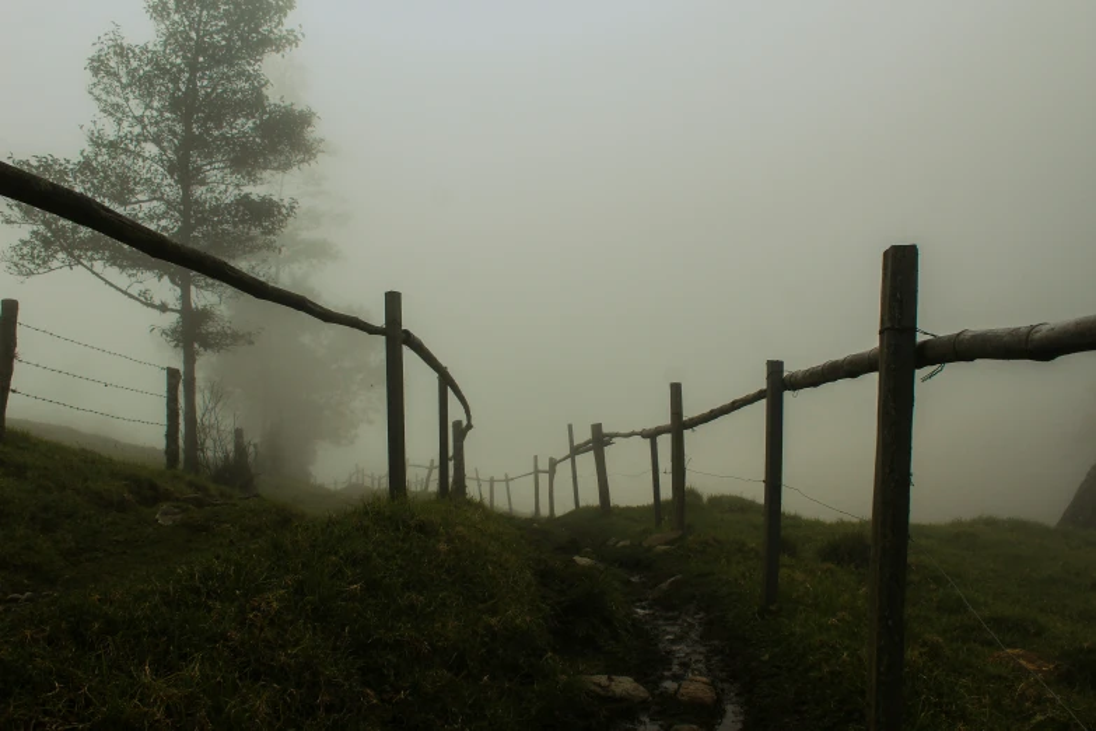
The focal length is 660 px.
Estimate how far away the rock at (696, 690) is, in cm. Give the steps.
Edges: (675, 692), (716, 692)
Physical span ≈ 29.0 cm
Span in pixels = 716 − 675 = 41 px
Distance = focal length × physical span / span in pixels = 660 × 29.0 / 41 = 466.8 cm
